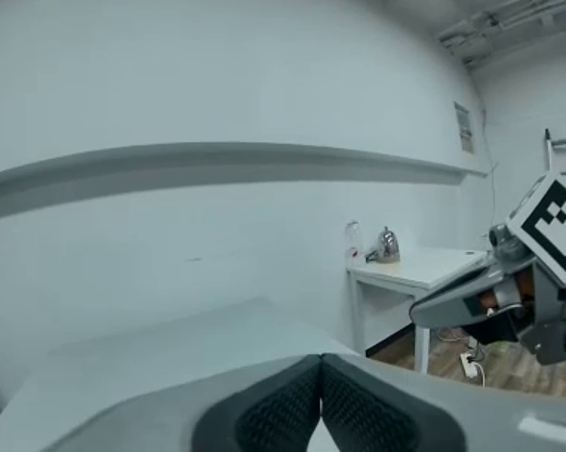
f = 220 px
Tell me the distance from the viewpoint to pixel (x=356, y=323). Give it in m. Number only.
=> 1.35
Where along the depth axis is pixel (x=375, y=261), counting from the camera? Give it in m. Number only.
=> 1.38
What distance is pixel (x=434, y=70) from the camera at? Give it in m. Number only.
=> 1.62
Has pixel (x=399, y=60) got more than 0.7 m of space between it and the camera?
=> Yes
